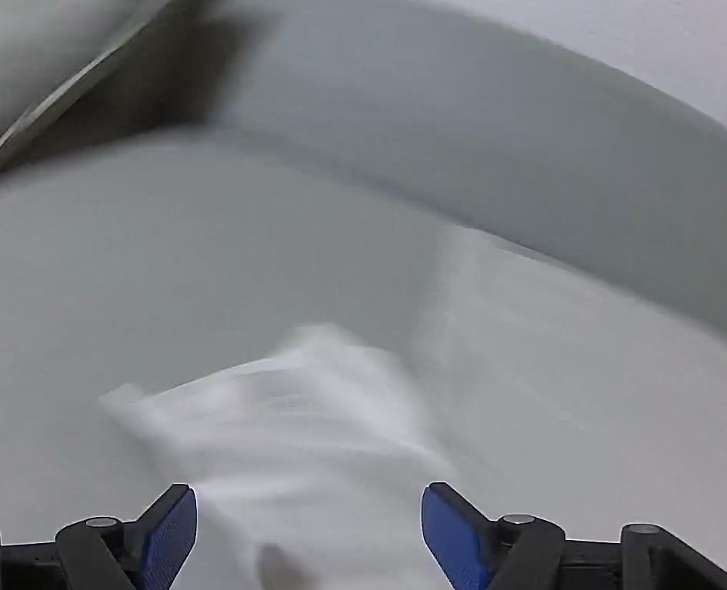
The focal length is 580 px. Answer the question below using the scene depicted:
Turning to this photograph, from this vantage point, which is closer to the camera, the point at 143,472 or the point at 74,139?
the point at 143,472

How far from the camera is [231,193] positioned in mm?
577

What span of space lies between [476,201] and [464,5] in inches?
12.54

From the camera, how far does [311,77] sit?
2.383 ft

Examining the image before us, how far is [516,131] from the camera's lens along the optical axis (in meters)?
0.676

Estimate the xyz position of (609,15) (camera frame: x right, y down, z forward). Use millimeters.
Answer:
(349, -402, 701)

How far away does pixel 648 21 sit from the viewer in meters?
0.683

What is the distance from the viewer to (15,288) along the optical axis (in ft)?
1.164

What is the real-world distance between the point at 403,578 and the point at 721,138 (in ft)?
2.230

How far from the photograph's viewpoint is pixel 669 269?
646mm

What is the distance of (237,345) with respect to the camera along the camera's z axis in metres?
0.367

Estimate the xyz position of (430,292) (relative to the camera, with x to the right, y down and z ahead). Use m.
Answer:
(0.057, -0.002, 0.496)

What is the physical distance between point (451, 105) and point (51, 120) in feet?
1.535

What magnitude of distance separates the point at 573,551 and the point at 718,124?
0.740 m

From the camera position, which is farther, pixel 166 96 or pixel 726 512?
pixel 166 96

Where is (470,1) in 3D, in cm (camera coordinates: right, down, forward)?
(16.0, -42.9, 76.2)

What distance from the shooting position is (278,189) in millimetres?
614

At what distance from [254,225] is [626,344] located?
37.0 cm

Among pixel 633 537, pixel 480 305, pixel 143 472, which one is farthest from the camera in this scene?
pixel 480 305

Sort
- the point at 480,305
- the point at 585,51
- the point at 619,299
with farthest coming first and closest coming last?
the point at 585,51 → the point at 619,299 → the point at 480,305

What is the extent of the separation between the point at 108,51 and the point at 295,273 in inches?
14.55

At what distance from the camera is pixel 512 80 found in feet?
2.209

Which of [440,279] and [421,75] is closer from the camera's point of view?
[440,279]
